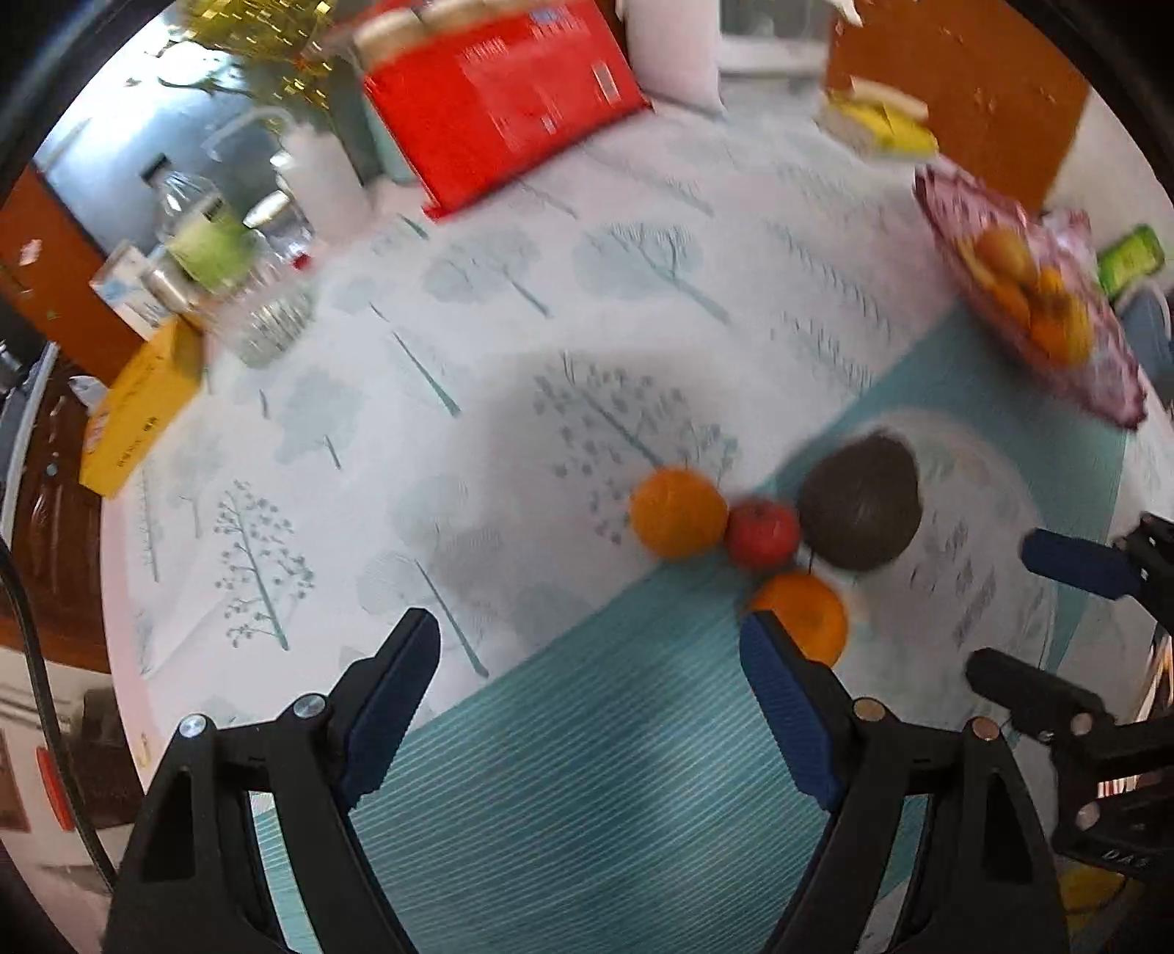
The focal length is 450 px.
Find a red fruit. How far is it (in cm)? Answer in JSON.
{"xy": [764, 528], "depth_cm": 17.4}
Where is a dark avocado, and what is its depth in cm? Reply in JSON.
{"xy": [858, 498], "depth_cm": 15.2}
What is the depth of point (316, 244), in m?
0.343
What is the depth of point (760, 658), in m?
0.102
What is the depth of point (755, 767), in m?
0.165
